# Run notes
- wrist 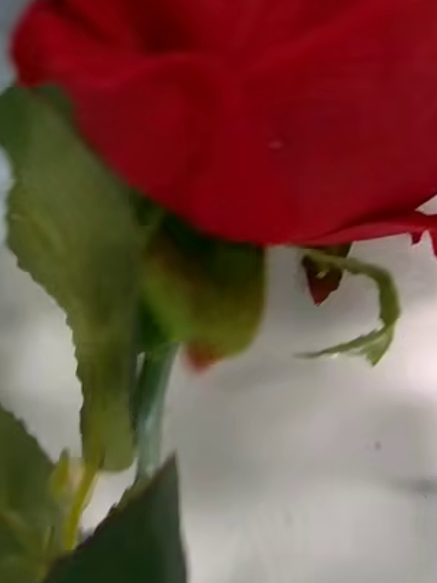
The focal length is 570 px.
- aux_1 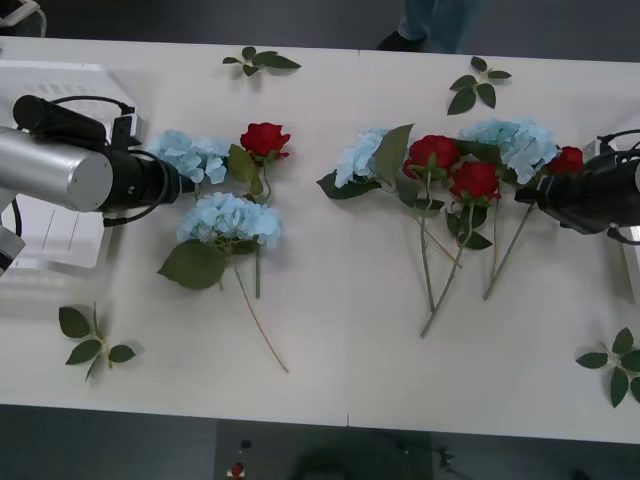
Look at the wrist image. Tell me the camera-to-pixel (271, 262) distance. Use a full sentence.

Looking through the camera, pixel (271, 262) is about 114 mm away.

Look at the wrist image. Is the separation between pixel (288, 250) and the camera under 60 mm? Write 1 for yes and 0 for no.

0

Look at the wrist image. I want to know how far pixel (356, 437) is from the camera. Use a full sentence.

The distance between the lens and pixel (356, 437) is 120 mm.

